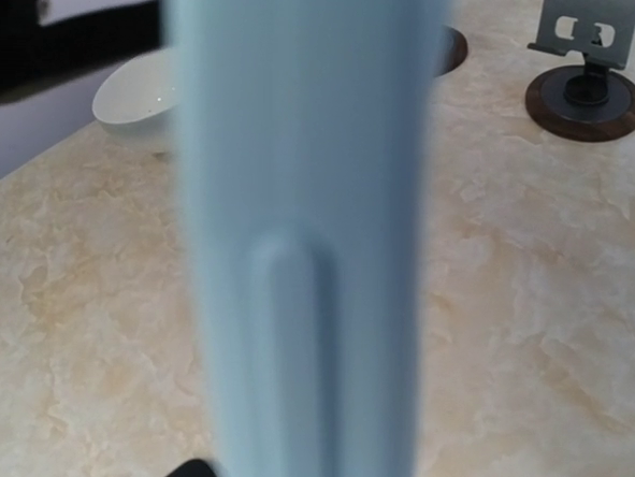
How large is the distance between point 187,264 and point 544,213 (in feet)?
0.811

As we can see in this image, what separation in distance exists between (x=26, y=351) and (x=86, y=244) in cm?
10.1

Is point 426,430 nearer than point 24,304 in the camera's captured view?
Yes

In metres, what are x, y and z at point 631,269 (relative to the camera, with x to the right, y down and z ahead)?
(0.187, 0.018, 0.300)

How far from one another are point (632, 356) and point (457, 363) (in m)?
0.096

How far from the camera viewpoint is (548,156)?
37.4cm

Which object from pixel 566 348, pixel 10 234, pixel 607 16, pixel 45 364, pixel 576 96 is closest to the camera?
pixel 566 348

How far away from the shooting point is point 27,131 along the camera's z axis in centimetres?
54.8

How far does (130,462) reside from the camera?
0.294 meters

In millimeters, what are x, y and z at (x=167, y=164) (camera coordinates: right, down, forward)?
(-132, -65, 471)

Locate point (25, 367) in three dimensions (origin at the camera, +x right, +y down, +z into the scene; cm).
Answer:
(-20.8, 9.2, 35.8)

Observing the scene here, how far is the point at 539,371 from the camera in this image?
0.276 meters

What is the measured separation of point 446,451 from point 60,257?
13.13 inches

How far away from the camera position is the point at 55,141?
0.569 metres

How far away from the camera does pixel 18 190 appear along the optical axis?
1.665ft

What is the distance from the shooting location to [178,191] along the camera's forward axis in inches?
17.40

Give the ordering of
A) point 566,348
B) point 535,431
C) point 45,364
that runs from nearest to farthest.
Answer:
point 535,431 < point 566,348 < point 45,364

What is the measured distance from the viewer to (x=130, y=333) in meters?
0.357

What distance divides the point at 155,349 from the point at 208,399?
0.185 ft

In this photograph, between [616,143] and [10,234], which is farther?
[10,234]

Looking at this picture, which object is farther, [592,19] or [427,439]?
[592,19]

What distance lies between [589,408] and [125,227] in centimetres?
35.5

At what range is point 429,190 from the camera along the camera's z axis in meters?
0.378
